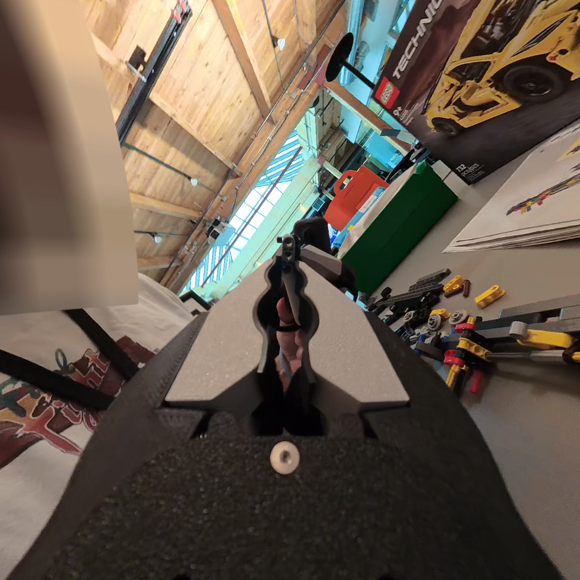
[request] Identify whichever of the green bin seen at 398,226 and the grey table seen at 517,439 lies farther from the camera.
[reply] the green bin
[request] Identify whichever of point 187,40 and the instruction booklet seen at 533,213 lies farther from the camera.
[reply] point 187,40
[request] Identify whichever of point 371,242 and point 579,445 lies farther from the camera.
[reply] point 371,242
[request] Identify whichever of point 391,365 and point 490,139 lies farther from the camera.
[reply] point 490,139
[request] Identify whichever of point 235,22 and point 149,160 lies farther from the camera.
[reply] point 149,160
